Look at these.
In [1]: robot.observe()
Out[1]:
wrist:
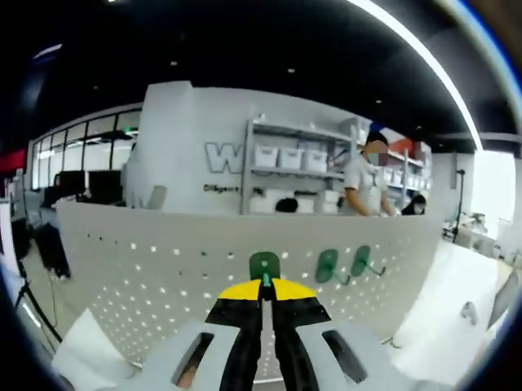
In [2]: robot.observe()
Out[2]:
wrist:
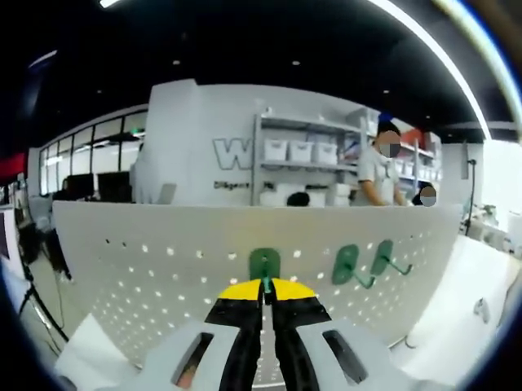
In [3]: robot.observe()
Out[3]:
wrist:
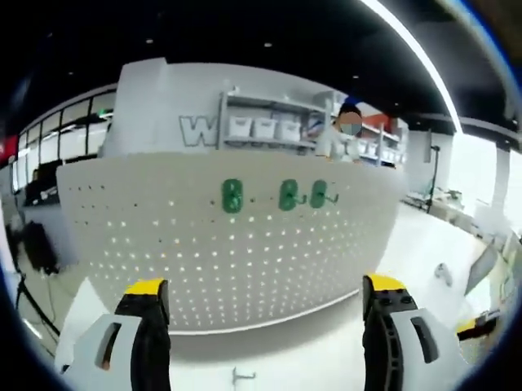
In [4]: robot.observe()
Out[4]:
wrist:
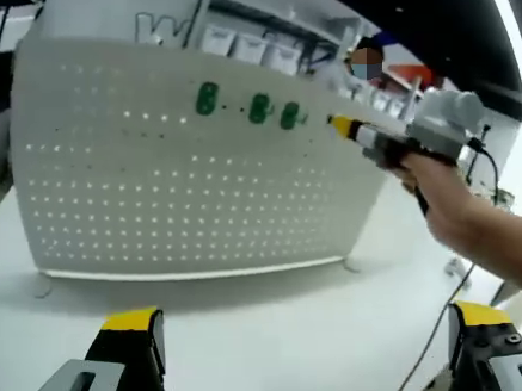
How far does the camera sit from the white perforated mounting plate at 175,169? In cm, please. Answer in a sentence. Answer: It's 34cm away.
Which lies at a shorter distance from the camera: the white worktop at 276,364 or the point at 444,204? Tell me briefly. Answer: Closer: the point at 444,204
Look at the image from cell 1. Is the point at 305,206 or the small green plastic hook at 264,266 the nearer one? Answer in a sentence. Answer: That's the small green plastic hook at 264,266.
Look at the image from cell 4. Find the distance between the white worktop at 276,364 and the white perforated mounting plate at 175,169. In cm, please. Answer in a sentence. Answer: It comes to 32cm.
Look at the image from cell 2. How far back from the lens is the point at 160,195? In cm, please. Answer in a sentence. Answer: That's 199cm.
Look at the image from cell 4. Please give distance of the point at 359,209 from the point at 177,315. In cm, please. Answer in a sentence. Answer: I get 44cm.
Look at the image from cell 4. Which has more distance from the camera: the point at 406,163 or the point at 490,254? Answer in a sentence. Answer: I think the point at 406,163.
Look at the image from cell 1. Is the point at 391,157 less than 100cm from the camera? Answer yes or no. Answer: No
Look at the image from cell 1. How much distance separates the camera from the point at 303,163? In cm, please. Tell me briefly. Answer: 213cm or so.
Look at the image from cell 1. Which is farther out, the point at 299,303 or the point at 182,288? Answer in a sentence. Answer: My answer is the point at 182,288.
